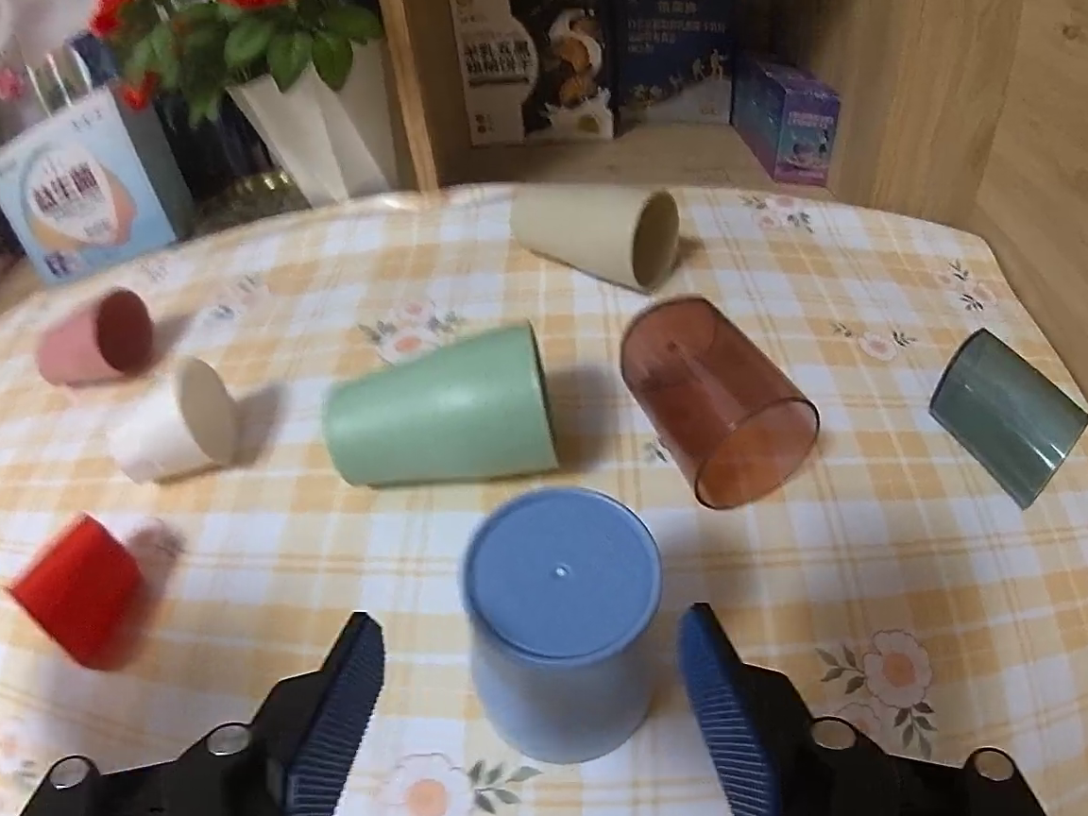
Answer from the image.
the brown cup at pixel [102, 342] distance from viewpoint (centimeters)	35
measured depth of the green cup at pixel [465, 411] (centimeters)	25
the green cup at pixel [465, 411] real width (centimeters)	6
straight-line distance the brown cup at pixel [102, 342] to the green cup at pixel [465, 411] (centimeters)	32
